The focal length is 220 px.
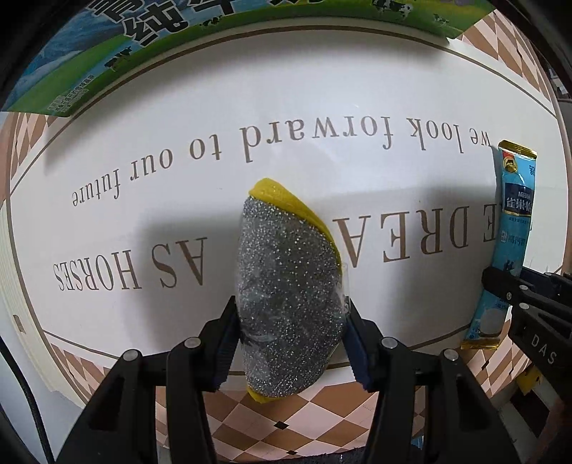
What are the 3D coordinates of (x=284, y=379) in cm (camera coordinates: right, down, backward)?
(-0.2, 7.1, -9.7)

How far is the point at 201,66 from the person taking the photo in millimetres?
87

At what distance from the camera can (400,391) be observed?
4.5 centimetres

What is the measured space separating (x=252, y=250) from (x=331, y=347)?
0.199 ft

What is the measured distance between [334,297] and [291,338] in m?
0.03

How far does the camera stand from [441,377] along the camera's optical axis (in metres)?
0.05

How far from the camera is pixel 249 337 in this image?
9.5 centimetres

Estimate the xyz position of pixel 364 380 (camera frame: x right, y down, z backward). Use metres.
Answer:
(0.028, 0.051, -0.066)

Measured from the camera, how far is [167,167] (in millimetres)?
105

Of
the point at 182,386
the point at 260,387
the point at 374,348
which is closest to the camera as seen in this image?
the point at 182,386

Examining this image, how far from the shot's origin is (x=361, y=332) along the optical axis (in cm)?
8.6

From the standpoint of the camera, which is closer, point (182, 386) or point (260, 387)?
point (182, 386)

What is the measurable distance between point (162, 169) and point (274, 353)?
11.5 centimetres

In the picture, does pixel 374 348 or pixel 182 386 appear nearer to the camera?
pixel 182 386

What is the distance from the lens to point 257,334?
94 millimetres

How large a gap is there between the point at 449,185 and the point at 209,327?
15.7 centimetres

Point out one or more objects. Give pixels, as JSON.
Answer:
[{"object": "sachet", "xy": [508, 236]}]

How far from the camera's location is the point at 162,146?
101 millimetres
